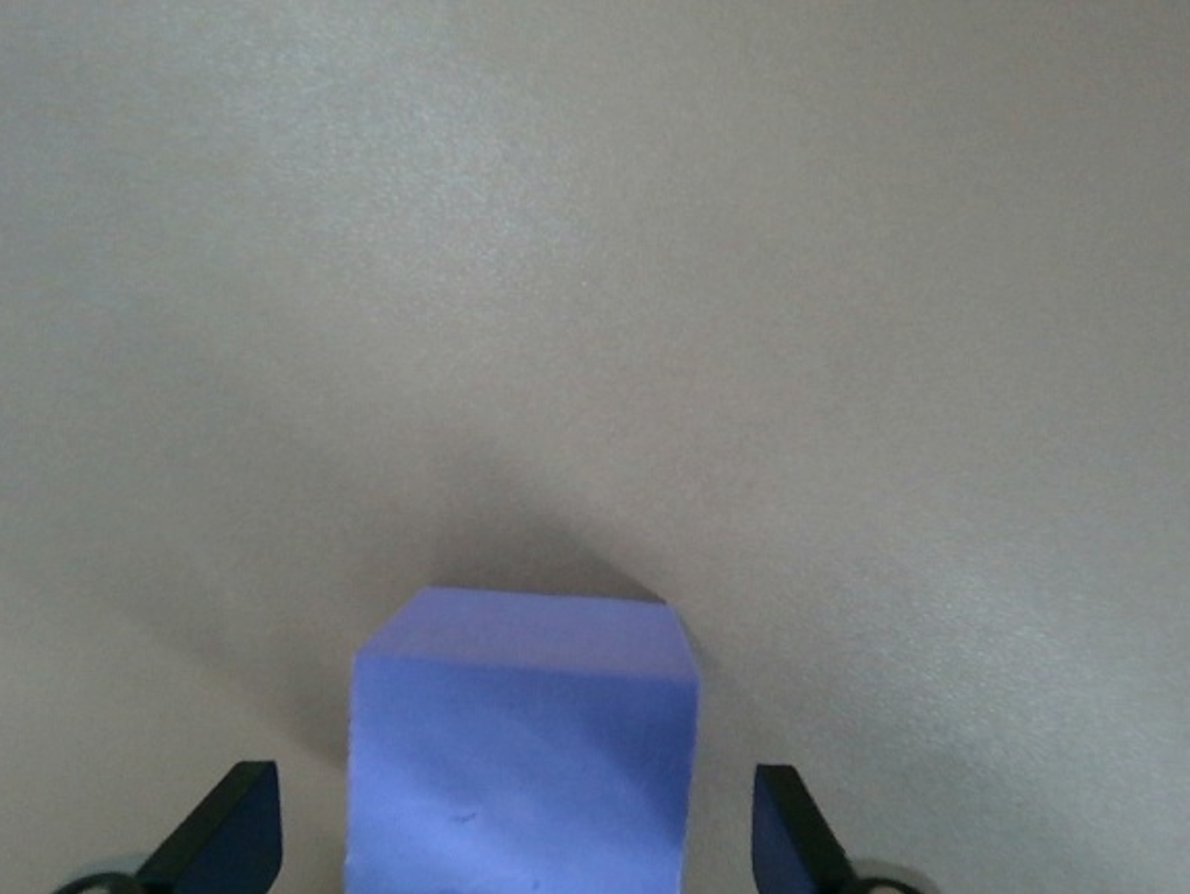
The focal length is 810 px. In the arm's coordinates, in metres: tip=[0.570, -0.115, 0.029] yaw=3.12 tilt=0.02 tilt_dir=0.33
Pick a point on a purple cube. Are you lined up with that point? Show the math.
Purple cube: pixel (521, 820)
Spot straight below the gripper: (515, 810)
Offset right in the image ≈ 0.003 m
Offset up in the image ≈ 0.010 m
Image right, in the arm's axes = (cos(yaw), sin(yaw)) = (cos(3.12), sin(3.12)) = (-1.000, 0.022)
Image up, in the arm's axes = (-sin(yaw), cos(yaw)) = (-0.022, -1.000)
Move = offset right × image right + offset up × image up = 0.003 × (-1.000, 0.022) + 0.010 × (-0.022, -1.000) = (-0.003, -0.010) m
Target = tip + move = (0.570, -0.115) + (-0.003, -0.010) = (0.567, -0.125) m
Distance to move = √((-0.003)² + (-0.010)²) = 0.010 m
Lined up (within 0.02 m)? 0.010 < 0.02, so yes
